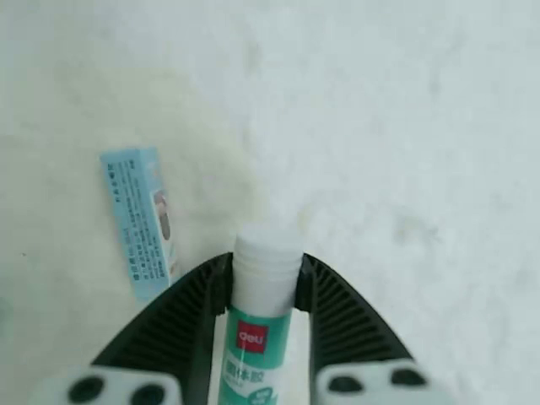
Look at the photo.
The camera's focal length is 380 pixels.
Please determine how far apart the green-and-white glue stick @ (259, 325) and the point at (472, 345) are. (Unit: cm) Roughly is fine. 11 cm
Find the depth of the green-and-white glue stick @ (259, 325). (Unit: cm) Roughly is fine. 12 cm
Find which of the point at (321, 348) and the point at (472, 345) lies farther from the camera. The point at (472, 345)
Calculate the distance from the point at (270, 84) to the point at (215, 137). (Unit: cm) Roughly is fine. 3 cm
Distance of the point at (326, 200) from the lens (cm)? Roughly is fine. 16 cm
